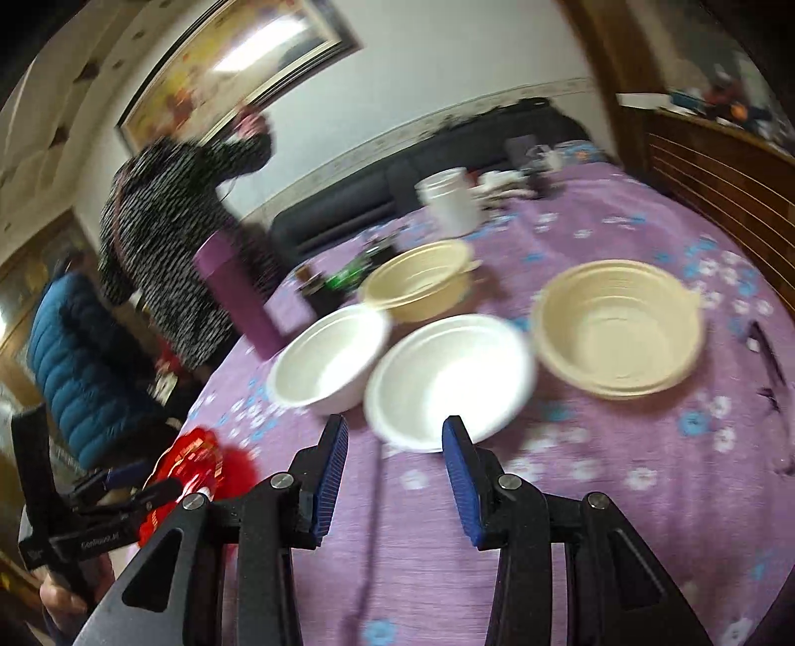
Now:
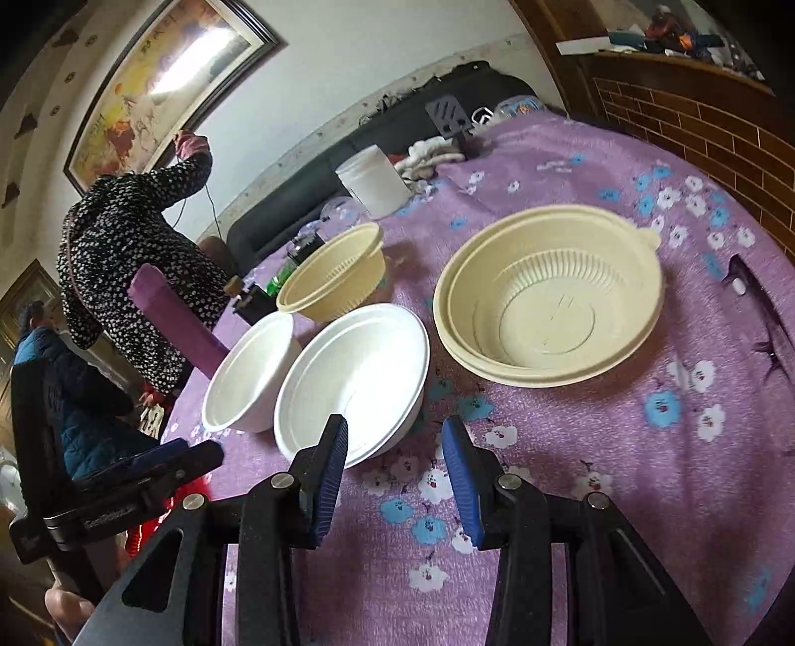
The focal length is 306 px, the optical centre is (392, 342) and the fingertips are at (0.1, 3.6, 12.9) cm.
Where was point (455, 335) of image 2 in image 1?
[554, 350]
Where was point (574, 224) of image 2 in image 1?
[640, 279]
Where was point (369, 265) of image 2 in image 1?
[462, 279]
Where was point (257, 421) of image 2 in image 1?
[340, 403]
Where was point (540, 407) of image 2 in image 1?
[605, 415]
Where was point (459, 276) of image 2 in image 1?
[554, 303]
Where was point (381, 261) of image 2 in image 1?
[467, 278]
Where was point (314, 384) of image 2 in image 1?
[409, 377]
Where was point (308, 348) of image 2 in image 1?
[407, 343]
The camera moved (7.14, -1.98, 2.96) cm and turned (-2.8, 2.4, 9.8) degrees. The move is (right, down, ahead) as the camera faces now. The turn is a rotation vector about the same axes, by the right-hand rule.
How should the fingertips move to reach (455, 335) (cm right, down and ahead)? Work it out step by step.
Match in image 1: (554, 350)
Lens distortion: too large to triangulate
Depth by eye: about 17.7 cm
Right of the camera = (x - centre x) * depth / focal length = (455 - 392) * 17.7 / 306 = 3.6 cm
Down from the camera = (y - centre y) * depth / focal length = (335 - 342) * 17.7 / 306 = -0.4 cm
From the fingertips = (right, down, depth) - fingertips = (3.6, -0.4, 17.7) - (0.1, 3.6, 12.9) = (3.5, -4.0, 4.8) cm
If I closed now, would that point be between the fingertips? no
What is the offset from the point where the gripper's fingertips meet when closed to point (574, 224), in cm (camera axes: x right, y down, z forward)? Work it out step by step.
Match in image 1: (640, 279)
Lens distortion: too large to triangulate
Depth by eye: about 17.8 cm
Right of the camera: about 13.0 cm
Down from the camera: about -8.5 cm
From the fingertips = (right, down, depth) - fingertips = (13.0, -8.5, 17.8) - (0.1, 3.6, 12.9) = (12.9, -12.1, 4.9) cm
If I closed now, would that point be between the fingertips? no
